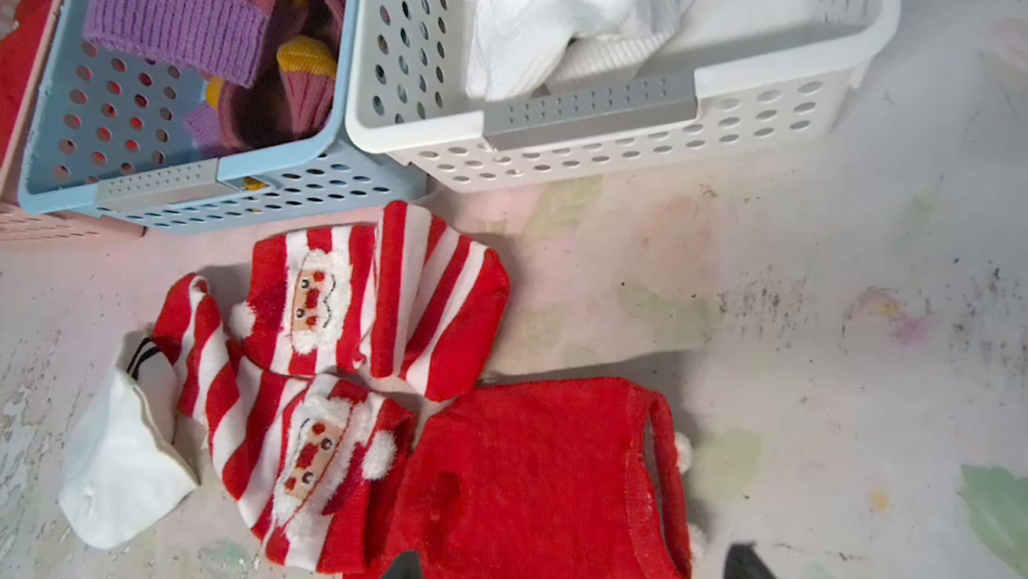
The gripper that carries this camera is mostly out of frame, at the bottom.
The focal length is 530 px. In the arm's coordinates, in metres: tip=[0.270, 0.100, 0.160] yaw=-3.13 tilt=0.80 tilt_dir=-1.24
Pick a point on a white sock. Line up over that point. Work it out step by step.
White sock: at (122, 465)
Spot straight below the gripper: (664, 495)
Gap right in the image ≈ -0.303 m
Gap up in the image ≈ 0.006 m
Image right, in the arm's axes = (cos(yaw), sin(yaw)) = (cos(-3.13), sin(-3.13)) = (-1.000, -0.012)
Image up, in the arm's axes = (-sin(yaw), cos(yaw)) = (0.012, -1.000)
Move = gap right · image right + gap up · image up = -0.303 · (-1.000, -0.012) + 0.006 · (0.012, -1.000) = (0.303, -0.002) m
Target = tip + move = (0.270, 0.100) + (0.303, -0.002) = (0.573, 0.098) m
Distance to move = √(0.303² + (-0.002)²) = 0.303 m
Already lined up (within 0.02 m)? 0.303 ≥ 0.02, so no
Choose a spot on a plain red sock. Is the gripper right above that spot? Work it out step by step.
Plain red sock: at (534, 479)
Spot straight below the gripper: (664, 495)
Gap right in the image ≈ -0.059 m
Gap up in the image ≈ 0.004 m
Image right, in the arm's axes = (cos(yaw), sin(yaw)) = (cos(-3.13), sin(-3.13)) = (-1.000, -0.012)
Image up, in the arm's axes = (-sin(yaw), cos(yaw)) = (0.012, -1.000)
Move = gap right · image right + gap up · image up = -0.059 · (-1.000, -0.012) + 0.004 · (0.012, -1.000) = (0.059, -0.003) m
Target = tip + move = (0.270, 0.100) + (0.059, -0.003) = (0.329, 0.097) m
Distance to move = √(0.059² + (-0.003)²) = 0.059 m
Lined up (within 0.02 m)? 0.059 ≥ 0.02, so no
